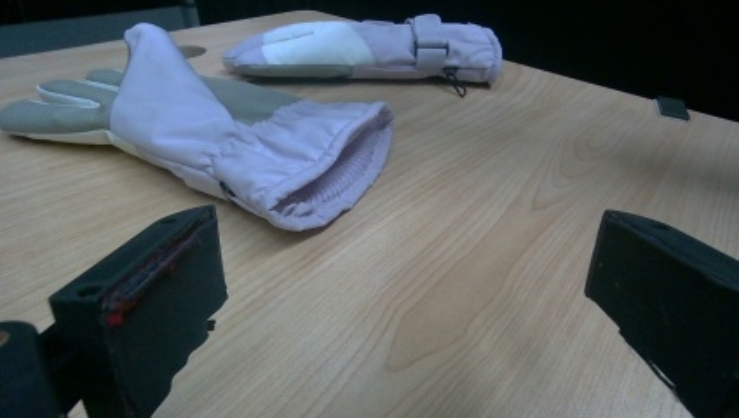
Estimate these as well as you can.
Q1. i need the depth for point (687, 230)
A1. 20.2 centimetres

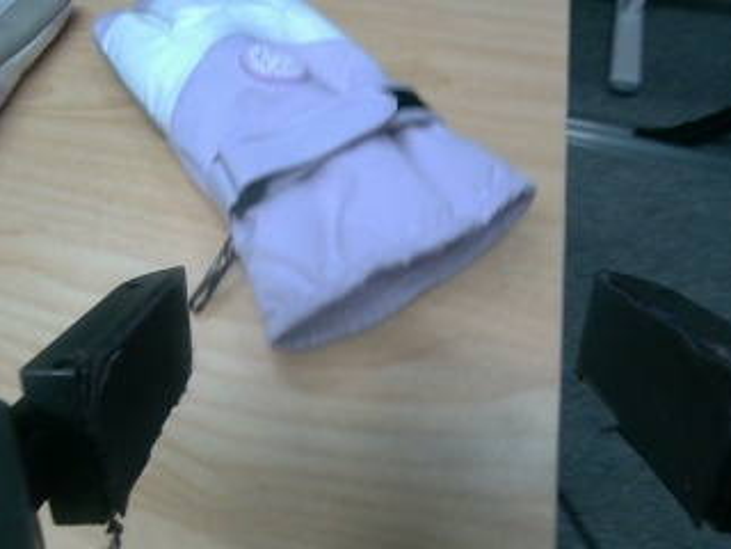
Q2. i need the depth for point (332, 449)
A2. 16.0 centimetres

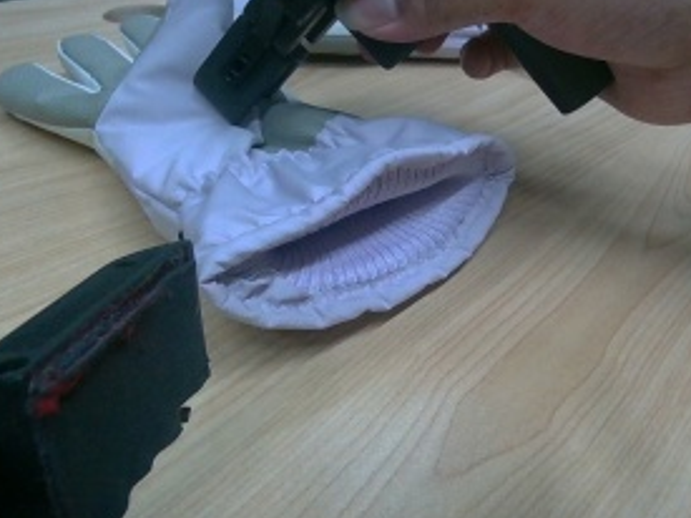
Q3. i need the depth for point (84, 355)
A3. 6.6 centimetres

